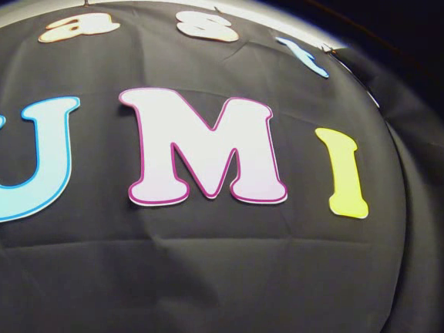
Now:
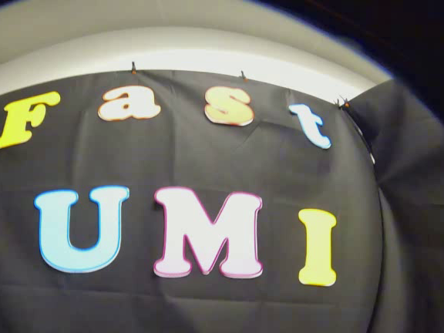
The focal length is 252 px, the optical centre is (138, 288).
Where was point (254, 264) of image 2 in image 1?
[276, 185]
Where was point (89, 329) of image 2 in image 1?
[44, 304]
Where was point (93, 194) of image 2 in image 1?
[27, 112]
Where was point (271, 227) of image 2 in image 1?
[288, 141]
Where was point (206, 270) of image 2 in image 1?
[211, 192]
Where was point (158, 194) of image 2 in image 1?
[124, 96]
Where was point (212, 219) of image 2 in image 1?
[209, 124]
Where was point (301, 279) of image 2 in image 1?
[333, 208]
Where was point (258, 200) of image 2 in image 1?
[266, 109]
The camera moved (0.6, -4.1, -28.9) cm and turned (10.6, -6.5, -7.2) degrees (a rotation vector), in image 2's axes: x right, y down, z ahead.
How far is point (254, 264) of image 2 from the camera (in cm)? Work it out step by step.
Same point in image 1: (276, 185)
Lens distortion: too large to triangulate
Depth by eye ≈ 73.7 cm
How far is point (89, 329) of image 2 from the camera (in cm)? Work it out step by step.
Same point in image 1: (44, 304)
Lens distortion: too large to triangulate
Depth by eye ≈ 81.8 cm
